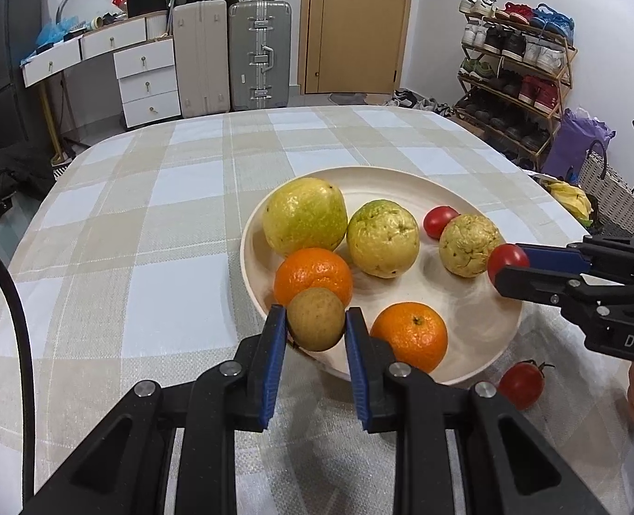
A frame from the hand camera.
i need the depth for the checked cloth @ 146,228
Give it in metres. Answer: Roughly 0.215 metres.
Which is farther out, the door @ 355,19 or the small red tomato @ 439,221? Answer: The door, it's more distant.
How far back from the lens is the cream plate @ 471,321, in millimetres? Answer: That's 166 millimetres.
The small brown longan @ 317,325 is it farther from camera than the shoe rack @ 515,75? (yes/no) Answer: No.
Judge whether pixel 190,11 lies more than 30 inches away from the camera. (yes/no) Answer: Yes.
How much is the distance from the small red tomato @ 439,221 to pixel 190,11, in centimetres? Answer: Around 166.4 centimetres.
